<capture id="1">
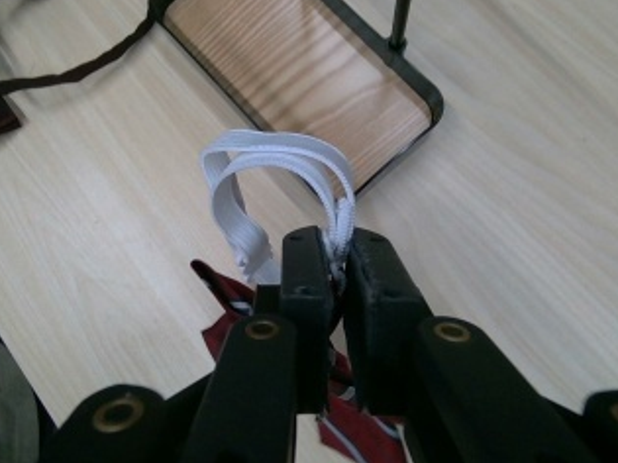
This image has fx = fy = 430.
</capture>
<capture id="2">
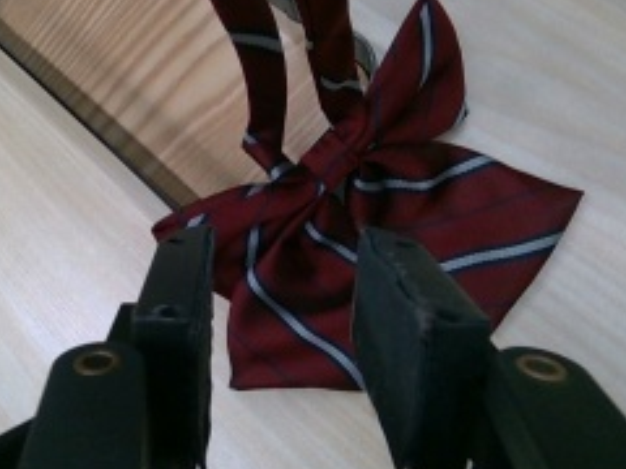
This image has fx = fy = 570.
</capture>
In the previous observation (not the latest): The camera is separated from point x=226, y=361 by 0.065 meters.
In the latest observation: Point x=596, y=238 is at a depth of 0.230 meters.
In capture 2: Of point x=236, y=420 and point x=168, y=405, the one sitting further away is point x=236, y=420.
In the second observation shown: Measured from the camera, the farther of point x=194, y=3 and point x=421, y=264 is point x=194, y=3.
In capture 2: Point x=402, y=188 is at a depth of 0.232 meters.
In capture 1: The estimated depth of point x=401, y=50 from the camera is 0.280 meters.
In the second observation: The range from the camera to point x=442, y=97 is 0.220 meters.
